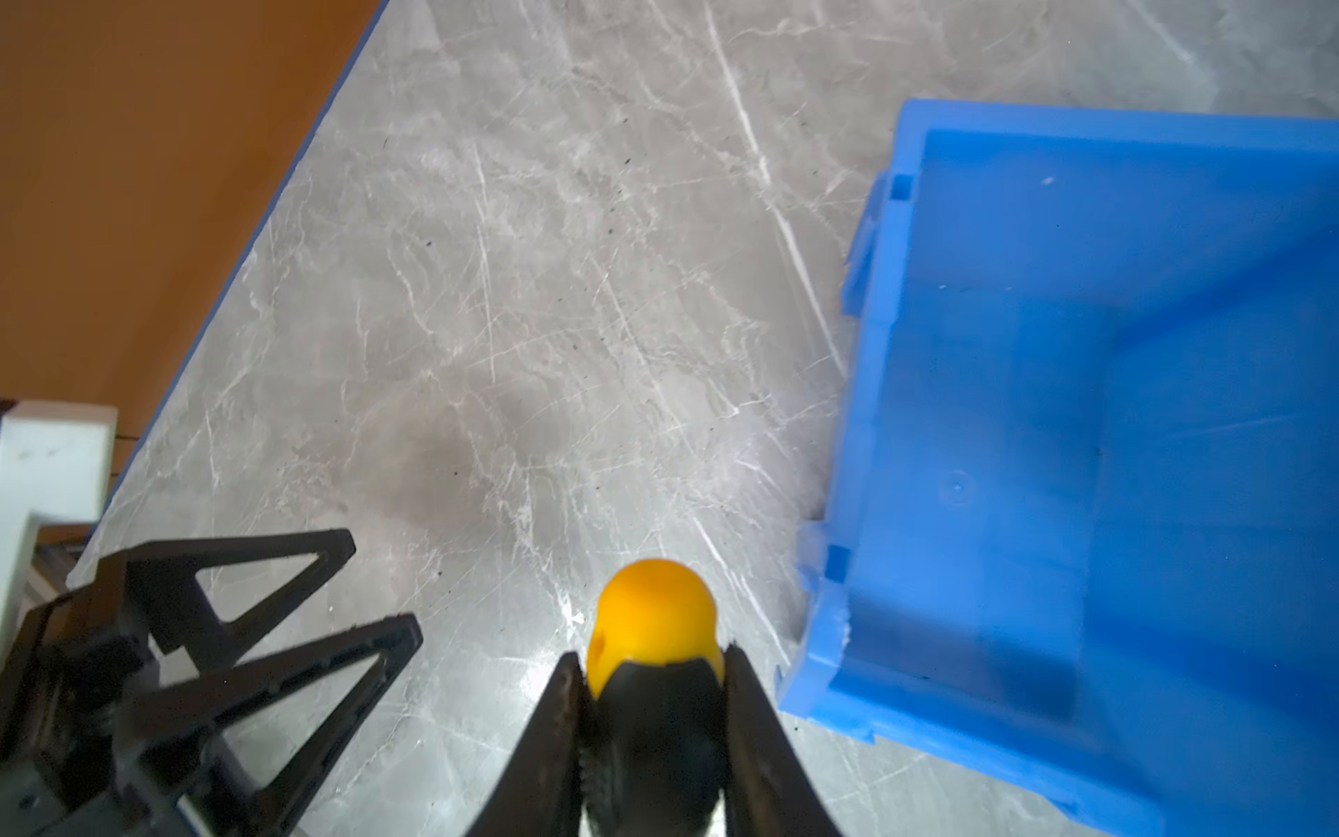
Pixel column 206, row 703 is 0.175 metres above the table.
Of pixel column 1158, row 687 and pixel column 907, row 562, pixel column 907, row 562 is lower.
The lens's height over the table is 0.290 metres.
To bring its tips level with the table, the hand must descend 0.190 metres.
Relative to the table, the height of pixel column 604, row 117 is 0.000 metres.
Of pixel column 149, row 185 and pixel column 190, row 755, pixel column 149, row 185 is lower.
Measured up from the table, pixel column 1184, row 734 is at 0.060 metres.
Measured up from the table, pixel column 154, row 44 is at 0.078 metres.
